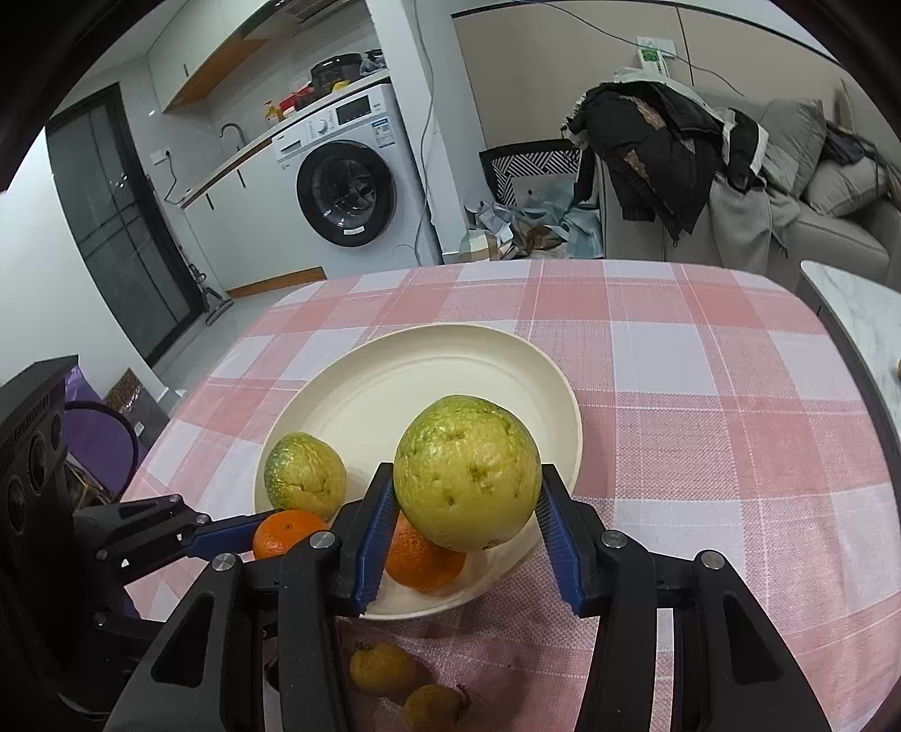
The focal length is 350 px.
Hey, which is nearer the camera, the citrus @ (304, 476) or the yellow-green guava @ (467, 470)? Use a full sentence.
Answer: Out of the citrus @ (304, 476) and the yellow-green guava @ (467, 470), closest to the camera is the yellow-green guava.
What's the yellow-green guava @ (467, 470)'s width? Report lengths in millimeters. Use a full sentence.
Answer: The yellow-green guava @ (467, 470) is approximately 46 mm in width.
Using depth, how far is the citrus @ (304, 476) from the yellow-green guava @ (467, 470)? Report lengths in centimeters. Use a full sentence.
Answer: The distance from the citrus @ (304, 476) to the yellow-green guava @ (467, 470) is 10 cm.
